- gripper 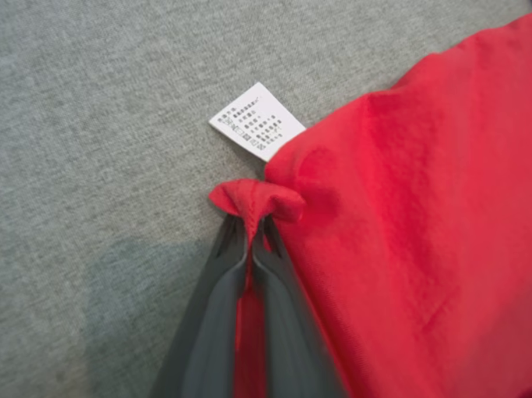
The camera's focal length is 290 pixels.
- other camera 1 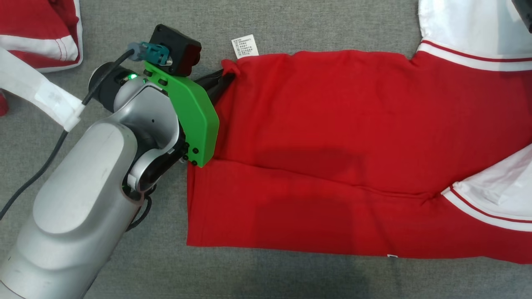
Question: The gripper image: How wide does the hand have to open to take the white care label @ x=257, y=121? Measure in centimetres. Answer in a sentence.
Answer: The white care label @ x=257, y=121 is roughly 2.4 cm across.

